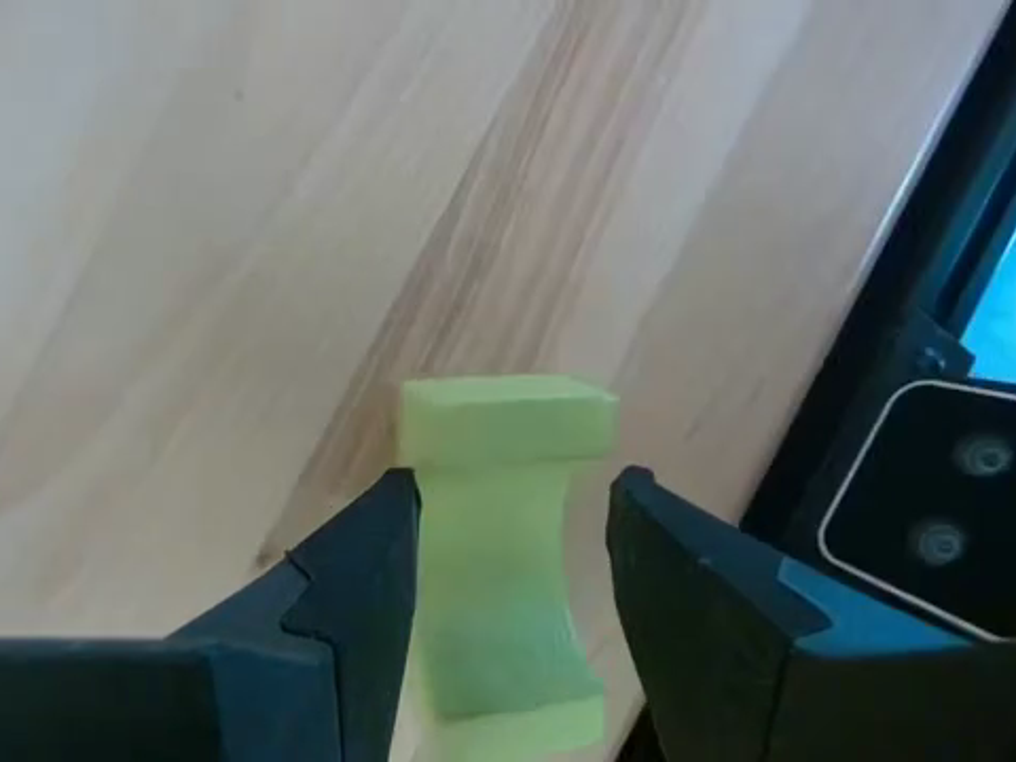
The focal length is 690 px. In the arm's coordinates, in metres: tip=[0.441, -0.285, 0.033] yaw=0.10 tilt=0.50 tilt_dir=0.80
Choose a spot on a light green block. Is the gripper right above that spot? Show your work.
Light green block: at (498, 549)
Going straight down, the gripper lands at: (492, 503)
Gap right in the picture: about 0.001 m
Gap up in the picture: about -0.008 m
Picture right, in the arm's axes = (cos(yaw), sin(yaw)) = (cos(0.10), sin(0.10)) = (0.995, 0.100)
Picture up, in the arm's axes = (-sin(yaw), cos(yaw)) = (-0.100, 0.995)
Move = gap right * picture right + gap up * picture up = 0.001 * (0.995, 0.100) + (-0.008) * (-0.100, 0.995) = (0.002, -0.008) m
New position = tip + move = (0.441, -0.285) + (0.002, -0.008) = (0.443, -0.293) m
Distance to move = sqrt(0.002^2 + (-0.008)^2) = 0.008 m
Lined up (within 0.02 m)? 0.008 < 0.02, so yes
